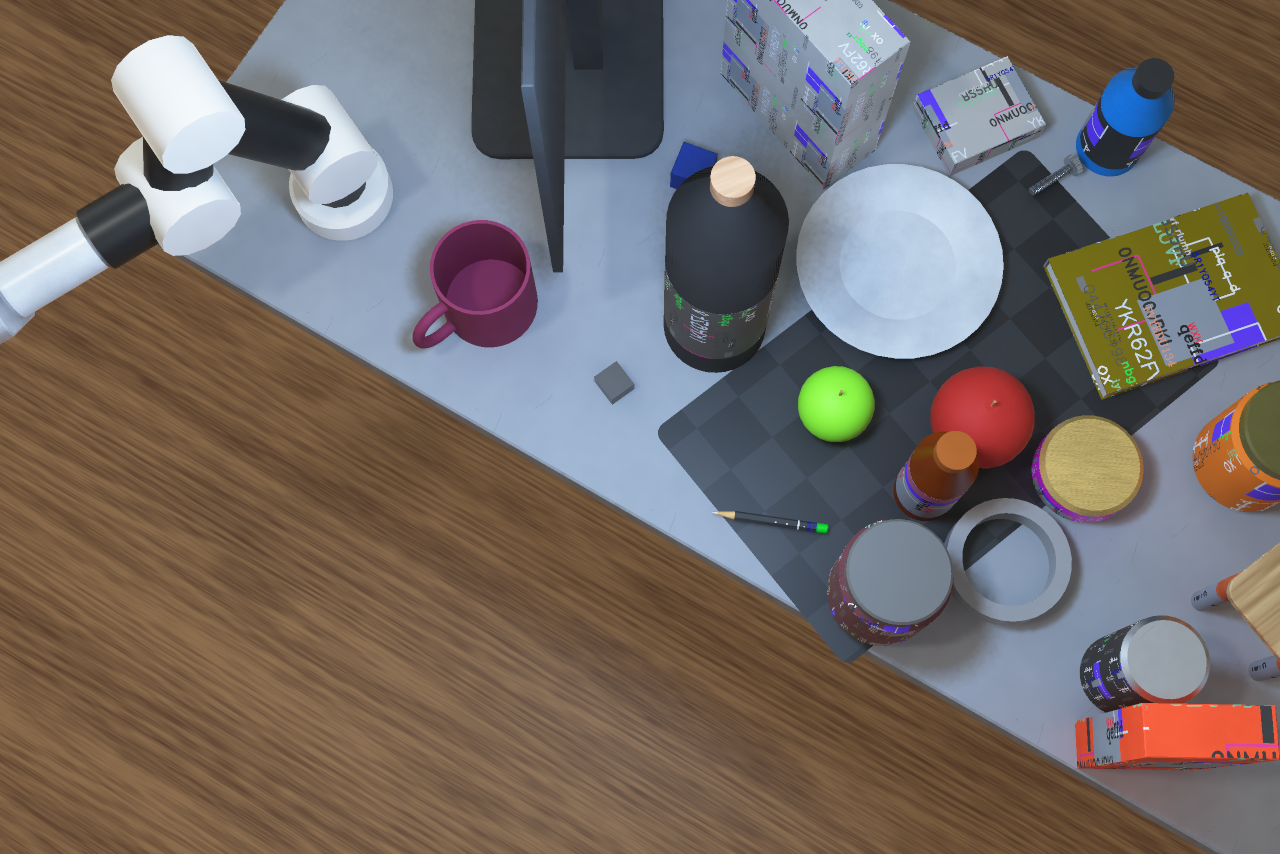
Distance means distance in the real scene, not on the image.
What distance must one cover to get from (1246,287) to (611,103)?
56.9cm

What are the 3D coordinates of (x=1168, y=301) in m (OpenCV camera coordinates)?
(0.448, -0.106, 1.336)

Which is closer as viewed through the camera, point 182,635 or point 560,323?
point 560,323

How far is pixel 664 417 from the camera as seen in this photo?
1333 mm

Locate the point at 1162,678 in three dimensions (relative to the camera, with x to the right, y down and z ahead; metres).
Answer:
(0.383, 0.184, 1.154)

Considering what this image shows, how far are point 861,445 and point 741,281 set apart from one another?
260 millimetres

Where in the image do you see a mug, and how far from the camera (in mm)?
[480, 282], 1360 mm

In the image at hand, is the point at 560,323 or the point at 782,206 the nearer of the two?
the point at 782,206

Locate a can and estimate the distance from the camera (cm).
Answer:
(1145, 664), 115.7 cm

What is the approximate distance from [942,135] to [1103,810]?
1.143 m

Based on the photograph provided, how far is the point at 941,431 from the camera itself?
1274mm

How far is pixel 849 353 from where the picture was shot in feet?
4.414

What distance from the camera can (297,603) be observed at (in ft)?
7.237

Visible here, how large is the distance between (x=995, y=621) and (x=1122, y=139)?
0.416m

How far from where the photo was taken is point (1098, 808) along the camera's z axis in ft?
6.984

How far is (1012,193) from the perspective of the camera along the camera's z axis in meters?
1.381

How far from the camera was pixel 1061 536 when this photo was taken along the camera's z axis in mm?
1280

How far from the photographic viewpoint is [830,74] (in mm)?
1210

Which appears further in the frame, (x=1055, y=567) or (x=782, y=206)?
(x=1055, y=567)
